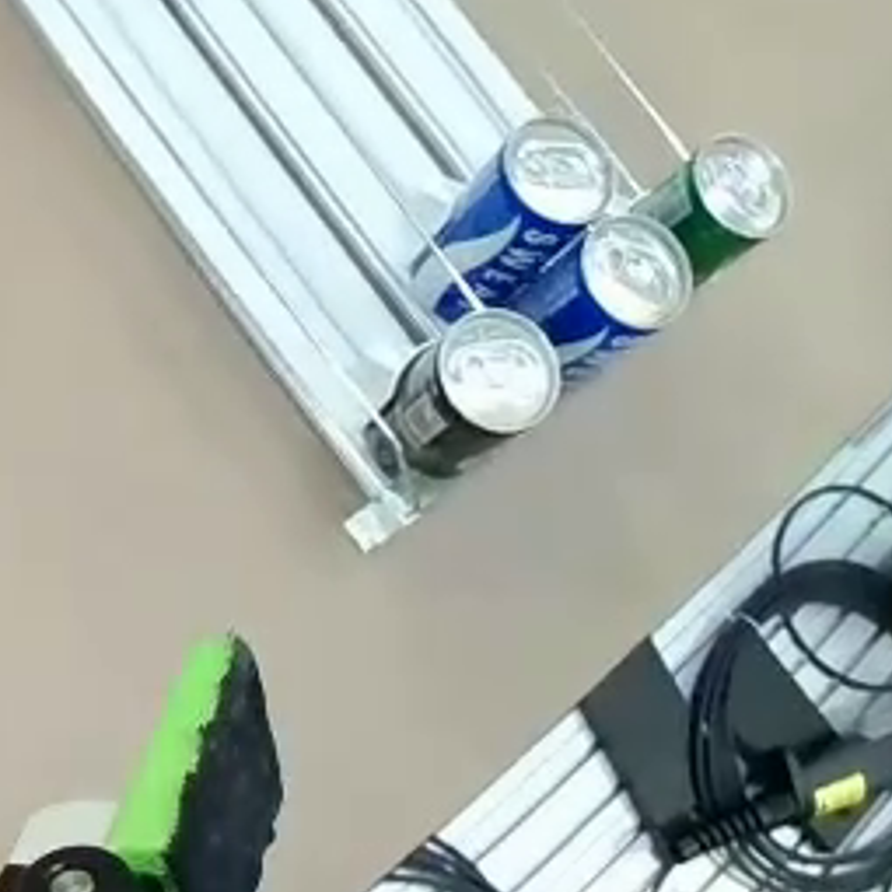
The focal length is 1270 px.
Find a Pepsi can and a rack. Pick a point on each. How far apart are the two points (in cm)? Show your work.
Pepsi can: pixel (613, 285), depth ≈ 52.4 cm
Rack: pixel (274, 57), depth ≈ 65.4 cm
Difference in the image plane ≈ 20.7 cm
Depth difference = 65.4 − 52.4 = 13.0 cm
Straight-line distance = √(difference in the image plane² + depth difference²) = √(20.7² + 13.0²) = 24.4 cm
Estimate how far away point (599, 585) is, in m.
0.629
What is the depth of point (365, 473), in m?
0.597
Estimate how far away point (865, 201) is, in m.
0.792
